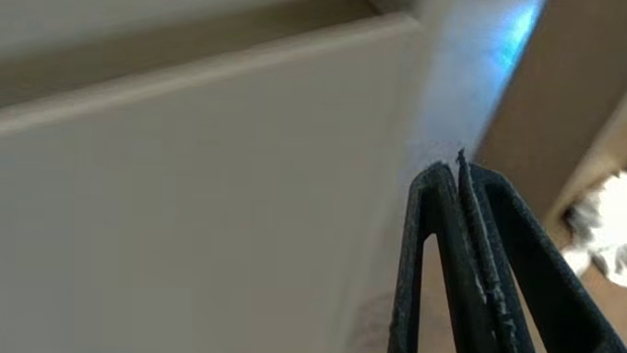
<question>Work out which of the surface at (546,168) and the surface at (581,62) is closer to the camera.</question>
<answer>The surface at (581,62).</answer>
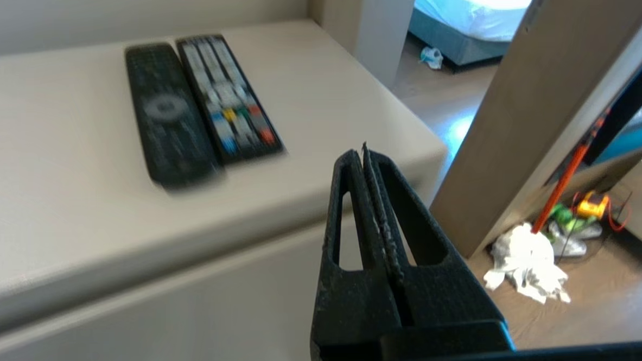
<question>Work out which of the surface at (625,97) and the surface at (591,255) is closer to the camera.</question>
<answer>The surface at (625,97).</answer>
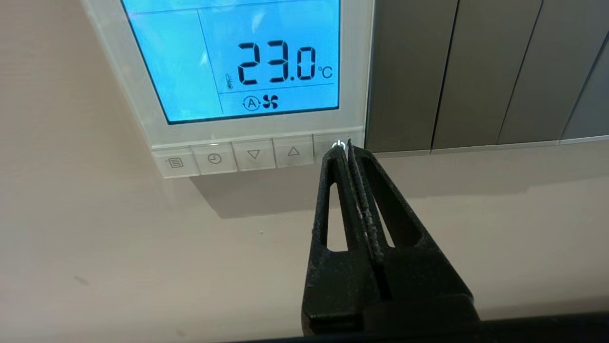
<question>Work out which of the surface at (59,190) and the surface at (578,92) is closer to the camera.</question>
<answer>The surface at (578,92).</answer>
